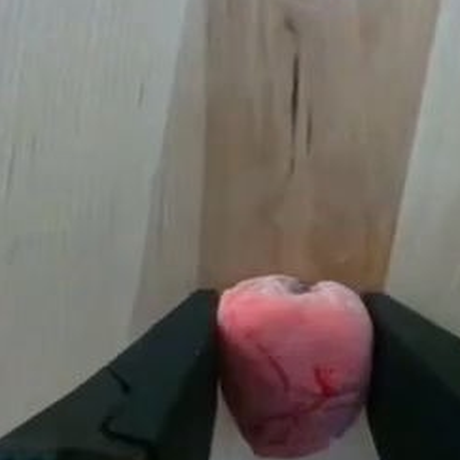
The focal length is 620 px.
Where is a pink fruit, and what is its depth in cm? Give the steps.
Position in the image: (292, 358)
Opposite edges: (294, 279), (294, 457)
Apparent size = 457 - 279 = 178 px
Actual size ≈ 2.7 cm
Depth = focal length * actual size / apparent size = 620 * 2.7 / 178 = 9.4 cm
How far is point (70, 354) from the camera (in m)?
0.108
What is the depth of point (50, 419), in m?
0.062
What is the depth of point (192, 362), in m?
0.077
